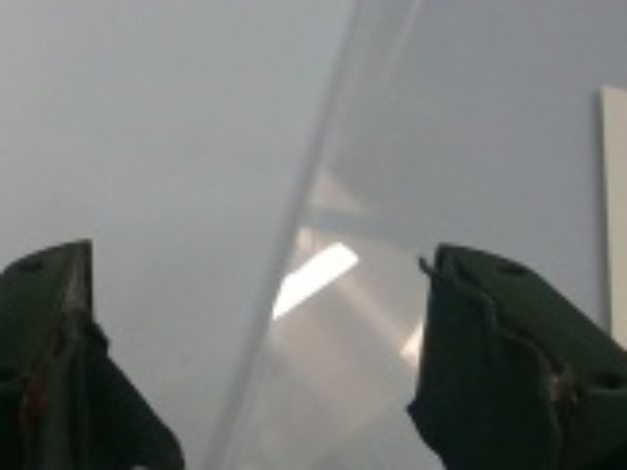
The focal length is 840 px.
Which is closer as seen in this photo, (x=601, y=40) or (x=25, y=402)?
(x=25, y=402)

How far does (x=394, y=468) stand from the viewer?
16.6cm

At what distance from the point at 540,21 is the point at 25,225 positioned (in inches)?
6.45

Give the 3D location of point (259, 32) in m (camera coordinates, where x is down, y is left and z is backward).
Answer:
(-0.056, 0.016, -0.236)

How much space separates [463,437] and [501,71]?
0.548ft

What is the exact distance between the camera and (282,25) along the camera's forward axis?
0.24 metres

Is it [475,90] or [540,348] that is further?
[475,90]

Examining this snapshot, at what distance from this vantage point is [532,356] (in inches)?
3.29

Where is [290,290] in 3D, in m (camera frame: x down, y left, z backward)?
(0.013, 0.006, -0.187)

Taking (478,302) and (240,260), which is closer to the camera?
(478,302)

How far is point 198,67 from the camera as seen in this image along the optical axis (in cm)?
22.3

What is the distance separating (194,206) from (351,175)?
0.134 ft

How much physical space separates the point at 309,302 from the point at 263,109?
0.193 feet

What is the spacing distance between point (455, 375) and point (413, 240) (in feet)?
0.34

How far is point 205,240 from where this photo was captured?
0.624 feet

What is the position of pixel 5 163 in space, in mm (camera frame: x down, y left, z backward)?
(-17, 73, -192)

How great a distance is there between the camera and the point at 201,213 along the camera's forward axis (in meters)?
0.20

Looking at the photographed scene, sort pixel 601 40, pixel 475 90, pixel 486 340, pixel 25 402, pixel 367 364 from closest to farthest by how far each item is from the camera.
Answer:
pixel 25 402 → pixel 486 340 → pixel 367 364 → pixel 475 90 → pixel 601 40

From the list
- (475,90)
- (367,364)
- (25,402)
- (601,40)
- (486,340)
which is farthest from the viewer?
(601,40)

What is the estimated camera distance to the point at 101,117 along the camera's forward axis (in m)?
0.21

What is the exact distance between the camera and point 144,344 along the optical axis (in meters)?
0.17

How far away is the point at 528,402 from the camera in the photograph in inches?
3.30

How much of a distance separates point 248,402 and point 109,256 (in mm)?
46
